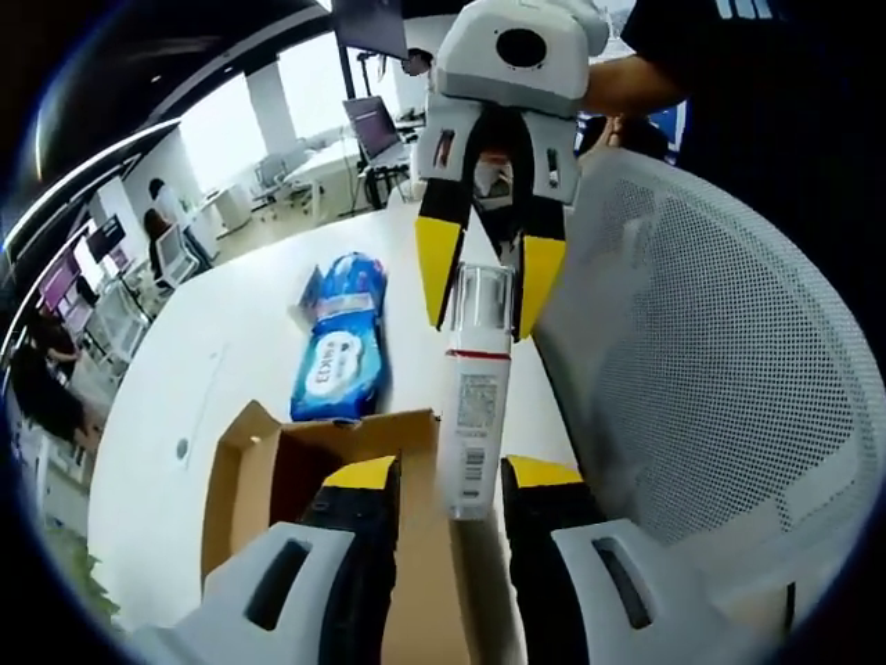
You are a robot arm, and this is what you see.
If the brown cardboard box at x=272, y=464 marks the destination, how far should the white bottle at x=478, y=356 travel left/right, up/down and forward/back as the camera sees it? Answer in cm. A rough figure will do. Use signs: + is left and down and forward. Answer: 17, 11, 9
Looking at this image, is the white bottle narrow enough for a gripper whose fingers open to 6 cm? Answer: Yes.
